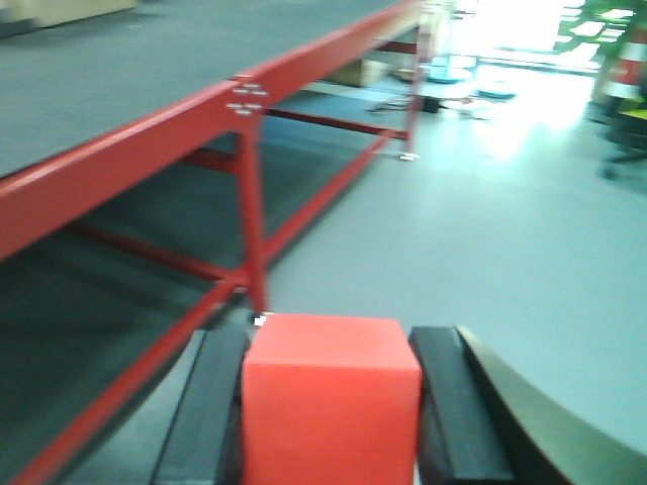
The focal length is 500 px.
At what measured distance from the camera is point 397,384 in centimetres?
9.9

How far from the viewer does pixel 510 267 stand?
197.6cm

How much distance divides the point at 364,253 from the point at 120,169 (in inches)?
49.09

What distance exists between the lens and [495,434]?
0.09 meters

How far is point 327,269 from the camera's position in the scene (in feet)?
6.14

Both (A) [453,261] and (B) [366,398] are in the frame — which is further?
(A) [453,261]

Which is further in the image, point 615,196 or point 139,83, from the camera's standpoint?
point 615,196

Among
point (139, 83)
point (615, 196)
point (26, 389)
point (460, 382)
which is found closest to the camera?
point (460, 382)

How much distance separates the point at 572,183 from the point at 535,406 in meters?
2.59

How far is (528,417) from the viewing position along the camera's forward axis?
0.08 meters

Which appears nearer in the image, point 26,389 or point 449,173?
point 26,389

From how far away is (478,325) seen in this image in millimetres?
1638

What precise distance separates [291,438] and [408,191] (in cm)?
230.6

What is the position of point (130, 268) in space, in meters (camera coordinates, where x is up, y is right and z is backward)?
(-0.152, -0.662, -1.731)

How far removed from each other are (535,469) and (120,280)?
176.0 centimetres

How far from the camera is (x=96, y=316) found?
5.002 ft

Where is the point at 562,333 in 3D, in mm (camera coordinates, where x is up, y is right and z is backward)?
(-341, 743, -1565)

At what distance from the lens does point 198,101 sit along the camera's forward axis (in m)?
0.94

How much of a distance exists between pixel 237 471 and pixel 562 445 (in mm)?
58

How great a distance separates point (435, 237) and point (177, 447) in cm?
201.9

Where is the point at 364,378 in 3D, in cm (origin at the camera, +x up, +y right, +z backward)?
(-3.0, 0.8, -9.9)

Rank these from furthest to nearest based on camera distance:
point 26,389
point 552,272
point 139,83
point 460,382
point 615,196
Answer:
point 615,196
point 552,272
point 26,389
point 139,83
point 460,382

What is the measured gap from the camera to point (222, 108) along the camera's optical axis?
38.93 inches
